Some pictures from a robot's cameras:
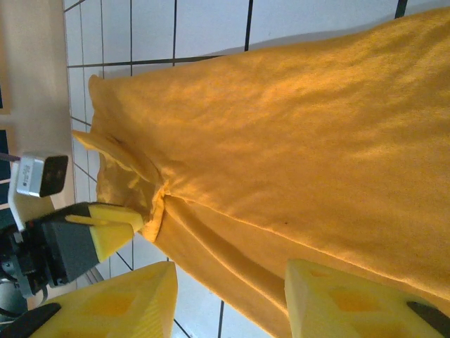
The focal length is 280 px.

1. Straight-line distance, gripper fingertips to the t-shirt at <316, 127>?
~4.2 inches
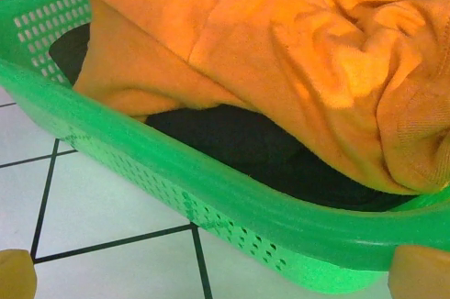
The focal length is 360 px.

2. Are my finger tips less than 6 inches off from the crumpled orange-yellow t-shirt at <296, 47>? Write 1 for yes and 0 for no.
1
